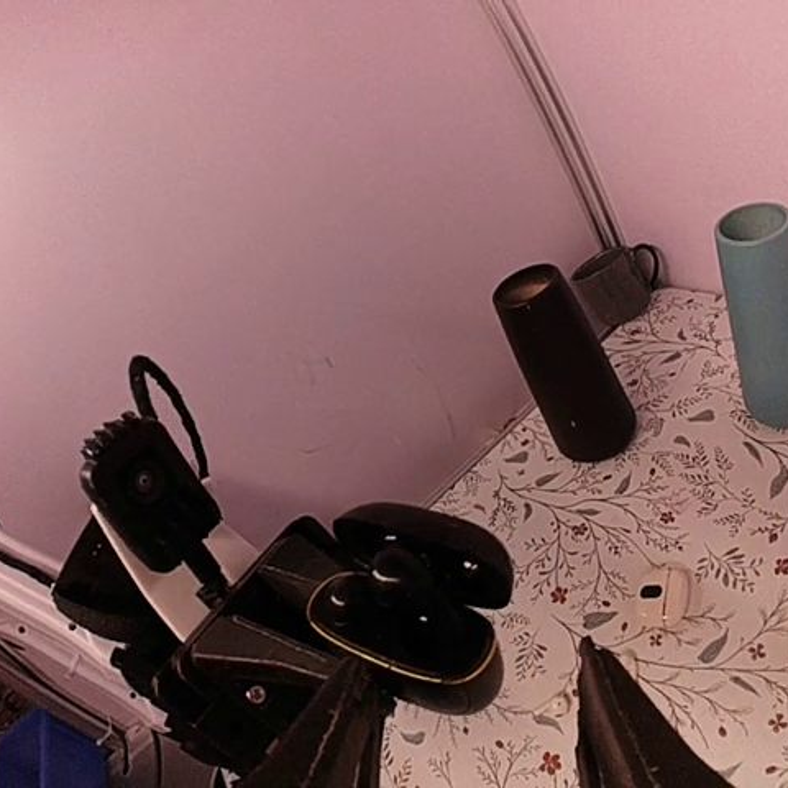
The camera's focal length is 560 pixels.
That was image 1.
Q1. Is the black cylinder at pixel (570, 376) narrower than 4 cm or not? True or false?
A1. False

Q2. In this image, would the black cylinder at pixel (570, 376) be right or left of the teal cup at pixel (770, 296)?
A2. Left

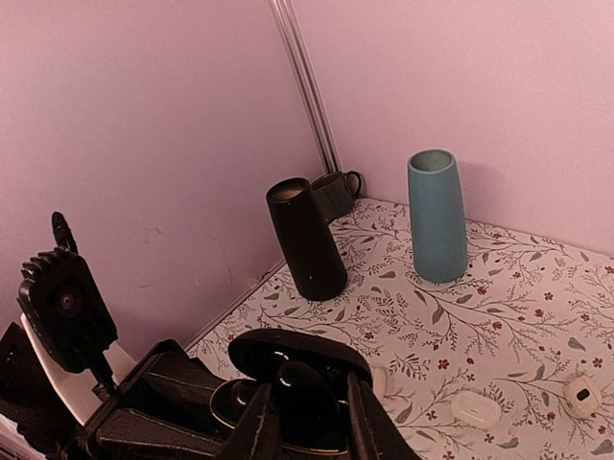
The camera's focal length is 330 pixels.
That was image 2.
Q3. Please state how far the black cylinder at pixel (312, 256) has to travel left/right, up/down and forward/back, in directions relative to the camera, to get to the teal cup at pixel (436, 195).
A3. Right: 17 cm; up: 9 cm; back: 10 cm

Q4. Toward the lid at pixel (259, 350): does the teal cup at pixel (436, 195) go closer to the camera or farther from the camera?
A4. Closer

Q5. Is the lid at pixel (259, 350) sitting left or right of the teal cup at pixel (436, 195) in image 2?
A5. Left

